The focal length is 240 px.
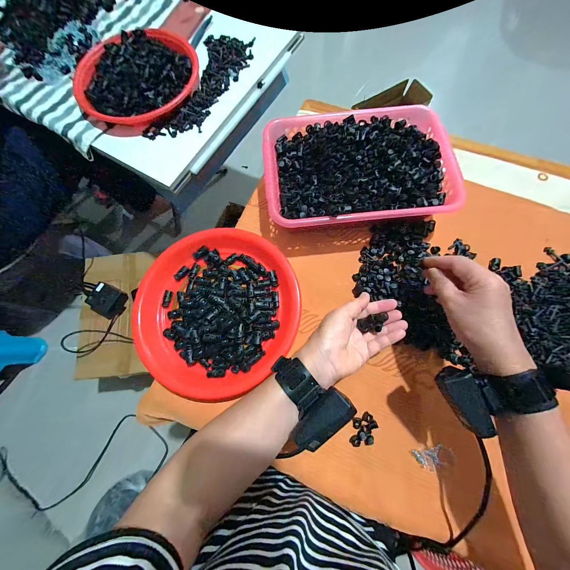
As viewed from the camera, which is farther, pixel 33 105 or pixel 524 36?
pixel 524 36

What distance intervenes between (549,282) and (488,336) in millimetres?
271

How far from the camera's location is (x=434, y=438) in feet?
1.145

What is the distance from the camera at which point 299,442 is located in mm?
259

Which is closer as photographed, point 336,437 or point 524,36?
point 336,437

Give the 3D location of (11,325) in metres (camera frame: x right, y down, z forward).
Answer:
(-0.906, 0.135, 0.796)

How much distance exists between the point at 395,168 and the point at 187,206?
83.4cm

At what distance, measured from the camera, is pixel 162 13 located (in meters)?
0.580

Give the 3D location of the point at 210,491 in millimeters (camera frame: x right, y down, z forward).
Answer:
(-73, 202, 235)

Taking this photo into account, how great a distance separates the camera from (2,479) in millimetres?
761

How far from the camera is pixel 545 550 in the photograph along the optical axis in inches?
8.70

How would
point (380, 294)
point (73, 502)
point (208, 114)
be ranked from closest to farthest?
point (380, 294), point (208, 114), point (73, 502)

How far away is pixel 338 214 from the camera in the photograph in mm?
360

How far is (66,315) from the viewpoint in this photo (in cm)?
94.5

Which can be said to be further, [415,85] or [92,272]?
[415,85]

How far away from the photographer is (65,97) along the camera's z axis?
1.717ft

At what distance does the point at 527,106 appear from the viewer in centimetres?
148.8

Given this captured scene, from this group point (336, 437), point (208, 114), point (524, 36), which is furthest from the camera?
point (524, 36)

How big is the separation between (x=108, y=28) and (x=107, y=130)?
329 mm

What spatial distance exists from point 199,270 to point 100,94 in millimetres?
430

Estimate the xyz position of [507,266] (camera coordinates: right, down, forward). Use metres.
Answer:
(0.378, -0.032, 0.409)

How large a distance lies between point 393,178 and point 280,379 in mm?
359

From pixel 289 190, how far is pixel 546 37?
2079mm
